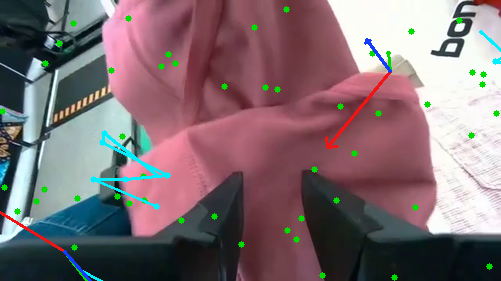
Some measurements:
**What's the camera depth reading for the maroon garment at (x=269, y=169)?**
9.9 cm

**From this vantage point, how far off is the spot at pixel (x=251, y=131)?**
9.8 cm

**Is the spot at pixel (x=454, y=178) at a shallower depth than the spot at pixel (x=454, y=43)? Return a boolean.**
true

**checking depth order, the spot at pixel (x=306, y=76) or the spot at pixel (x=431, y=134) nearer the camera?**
the spot at pixel (x=306, y=76)

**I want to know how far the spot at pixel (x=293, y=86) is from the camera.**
10.0 cm

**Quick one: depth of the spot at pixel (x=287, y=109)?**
10.0 cm

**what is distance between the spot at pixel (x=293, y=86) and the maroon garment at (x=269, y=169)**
3.4 cm

